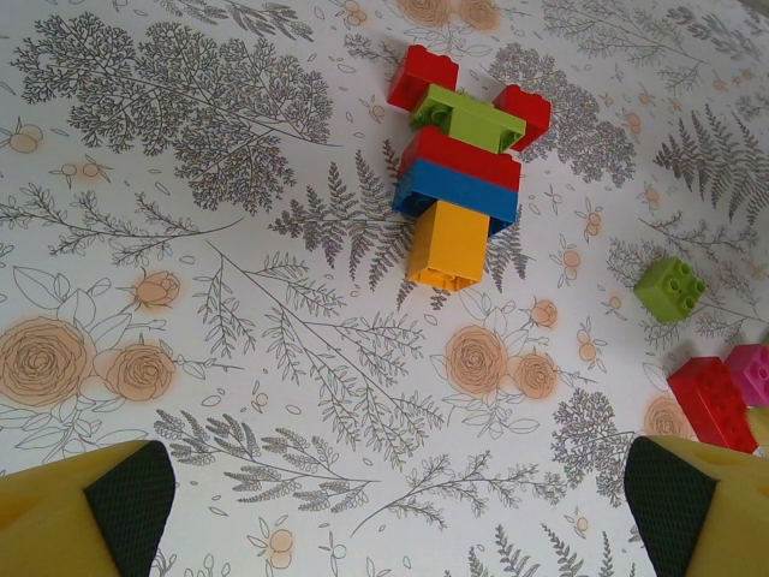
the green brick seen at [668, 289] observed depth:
300 mm
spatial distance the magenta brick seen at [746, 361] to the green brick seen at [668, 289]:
84 mm
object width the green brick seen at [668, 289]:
35 mm
